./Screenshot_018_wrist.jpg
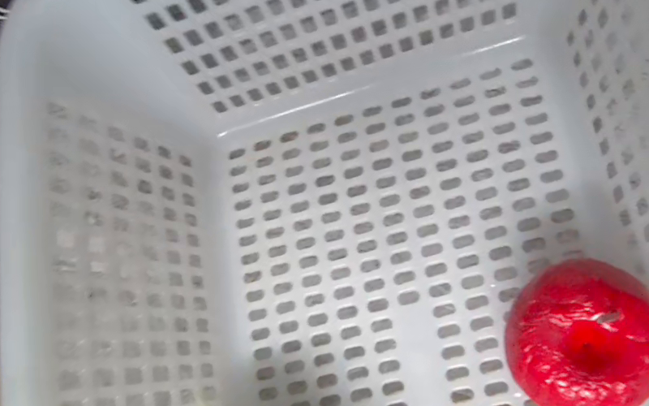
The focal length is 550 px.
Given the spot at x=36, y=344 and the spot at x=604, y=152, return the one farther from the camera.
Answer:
the spot at x=604, y=152
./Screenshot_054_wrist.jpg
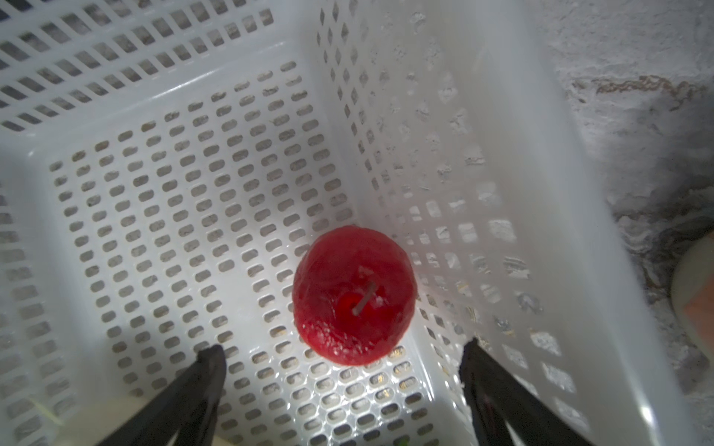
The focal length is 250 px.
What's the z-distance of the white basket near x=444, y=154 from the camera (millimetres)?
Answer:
~82 mm
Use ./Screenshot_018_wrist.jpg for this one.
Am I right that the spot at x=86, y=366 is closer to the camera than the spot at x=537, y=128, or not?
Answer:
yes
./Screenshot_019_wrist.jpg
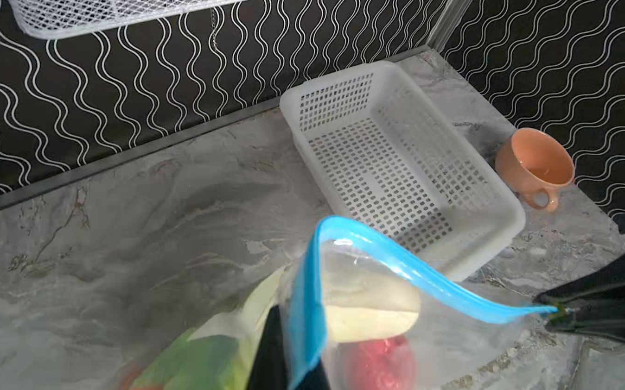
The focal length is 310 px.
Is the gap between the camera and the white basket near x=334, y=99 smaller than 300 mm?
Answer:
no
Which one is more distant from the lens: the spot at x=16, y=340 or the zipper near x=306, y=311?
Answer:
the spot at x=16, y=340
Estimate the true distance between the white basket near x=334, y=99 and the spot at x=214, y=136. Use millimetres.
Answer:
~233 mm
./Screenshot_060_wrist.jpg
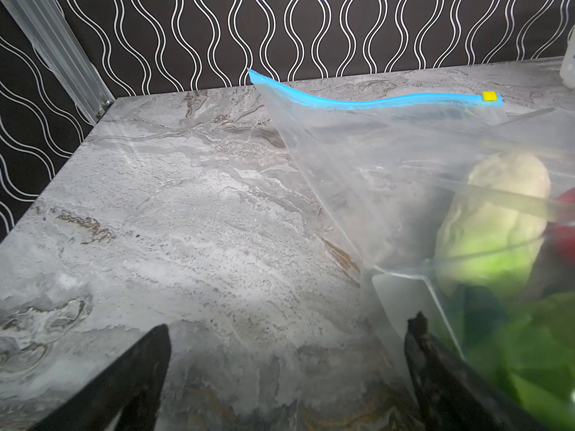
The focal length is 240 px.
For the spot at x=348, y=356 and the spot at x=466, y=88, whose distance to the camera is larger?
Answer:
the spot at x=466, y=88
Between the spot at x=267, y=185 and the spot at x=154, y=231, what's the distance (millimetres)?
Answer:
~104 mm
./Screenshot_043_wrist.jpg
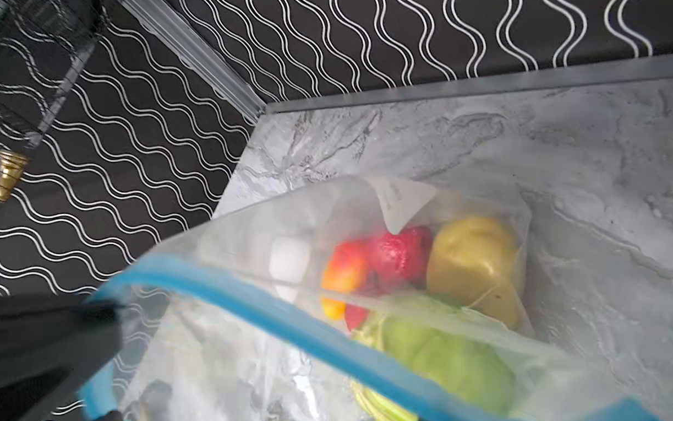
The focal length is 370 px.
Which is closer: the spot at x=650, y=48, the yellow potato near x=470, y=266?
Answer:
the yellow potato near x=470, y=266
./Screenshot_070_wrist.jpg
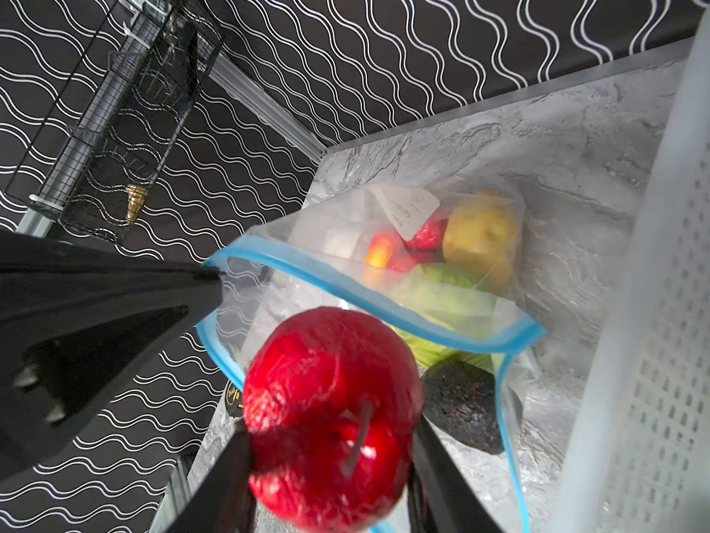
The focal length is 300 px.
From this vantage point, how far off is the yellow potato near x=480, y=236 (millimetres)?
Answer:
~287 mm
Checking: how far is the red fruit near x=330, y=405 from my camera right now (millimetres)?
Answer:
~76 mm
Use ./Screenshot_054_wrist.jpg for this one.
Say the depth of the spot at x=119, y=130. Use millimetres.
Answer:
~157 mm
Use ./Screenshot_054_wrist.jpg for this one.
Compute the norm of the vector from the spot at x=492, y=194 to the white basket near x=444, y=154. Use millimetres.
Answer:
~20 mm
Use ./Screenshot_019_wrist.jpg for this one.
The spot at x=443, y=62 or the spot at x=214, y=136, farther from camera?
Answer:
the spot at x=443, y=62
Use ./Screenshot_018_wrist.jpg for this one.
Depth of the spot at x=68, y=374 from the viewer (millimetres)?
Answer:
~210 mm
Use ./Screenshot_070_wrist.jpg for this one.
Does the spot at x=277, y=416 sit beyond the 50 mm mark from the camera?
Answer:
yes
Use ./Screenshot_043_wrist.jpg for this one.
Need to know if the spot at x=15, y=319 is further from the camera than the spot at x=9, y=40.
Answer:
no
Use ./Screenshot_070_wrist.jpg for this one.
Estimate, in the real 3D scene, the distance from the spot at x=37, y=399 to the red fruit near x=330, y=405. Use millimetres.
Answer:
~96 mm
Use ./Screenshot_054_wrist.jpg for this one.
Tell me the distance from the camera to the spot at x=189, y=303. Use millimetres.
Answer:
~156 mm
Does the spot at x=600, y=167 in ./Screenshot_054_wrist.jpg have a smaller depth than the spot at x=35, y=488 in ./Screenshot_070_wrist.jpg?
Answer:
yes
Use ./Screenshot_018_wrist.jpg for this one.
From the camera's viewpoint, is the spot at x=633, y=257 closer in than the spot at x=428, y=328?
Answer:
yes
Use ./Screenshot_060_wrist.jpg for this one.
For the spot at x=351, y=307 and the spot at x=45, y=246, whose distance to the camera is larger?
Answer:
the spot at x=45, y=246
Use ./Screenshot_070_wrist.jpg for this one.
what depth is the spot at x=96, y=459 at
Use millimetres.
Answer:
~528 mm
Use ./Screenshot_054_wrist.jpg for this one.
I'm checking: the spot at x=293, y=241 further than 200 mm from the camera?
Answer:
no
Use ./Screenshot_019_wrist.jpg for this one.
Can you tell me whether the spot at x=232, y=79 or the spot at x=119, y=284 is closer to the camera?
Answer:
the spot at x=119, y=284
